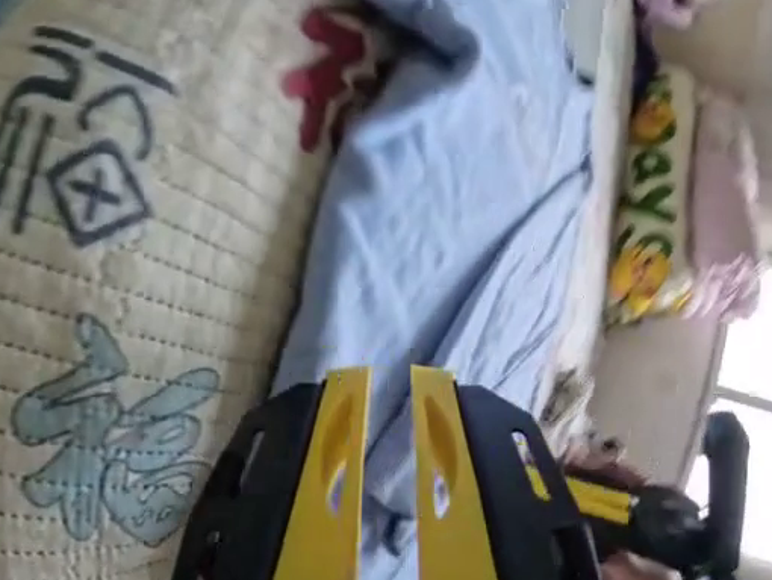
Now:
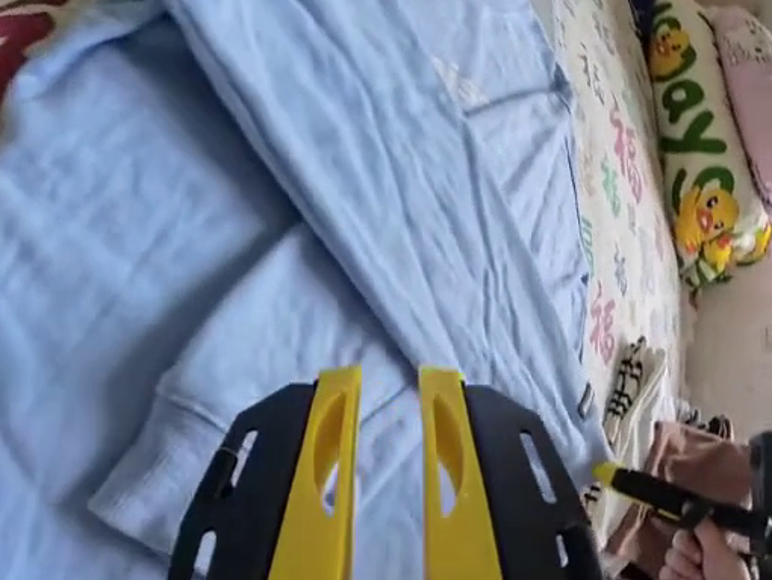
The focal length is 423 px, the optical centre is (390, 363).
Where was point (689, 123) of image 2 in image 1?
[650, 189]
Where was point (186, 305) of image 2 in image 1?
[420, 342]
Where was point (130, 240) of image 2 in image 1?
[408, 292]
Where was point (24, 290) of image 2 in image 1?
[357, 325]
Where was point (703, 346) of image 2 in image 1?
[602, 375]
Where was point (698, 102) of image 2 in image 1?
[664, 173]
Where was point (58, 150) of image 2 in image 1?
[388, 209]
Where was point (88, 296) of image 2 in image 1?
[384, 332]
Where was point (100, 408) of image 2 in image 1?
[372, 415]
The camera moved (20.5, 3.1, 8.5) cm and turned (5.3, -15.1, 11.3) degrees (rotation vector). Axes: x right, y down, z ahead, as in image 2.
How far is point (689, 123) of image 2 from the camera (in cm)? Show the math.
In image 1: (650, 189)
Lens distortion: too large to triangulate
Depth: about 107.5 cm
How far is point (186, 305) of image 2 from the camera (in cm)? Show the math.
In image 1: (420, 342)
Lens distortion: too large to triangulate
Depth: about 20.4 cm
